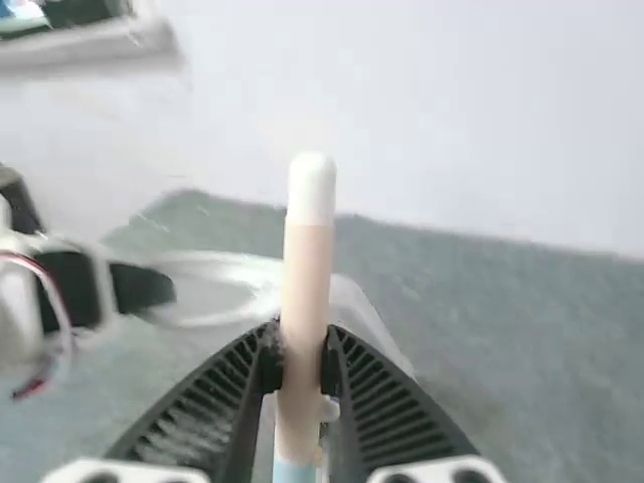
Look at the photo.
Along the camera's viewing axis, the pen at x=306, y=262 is 12.0cm out.
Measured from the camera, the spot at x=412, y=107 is 57.0cm away.
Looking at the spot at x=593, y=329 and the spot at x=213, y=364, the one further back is the spot at x=593, y=329.
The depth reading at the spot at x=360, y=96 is 59.5cm.
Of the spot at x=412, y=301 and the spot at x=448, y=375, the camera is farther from the spot at x=412, y=301.
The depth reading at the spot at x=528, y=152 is 54.5cm.
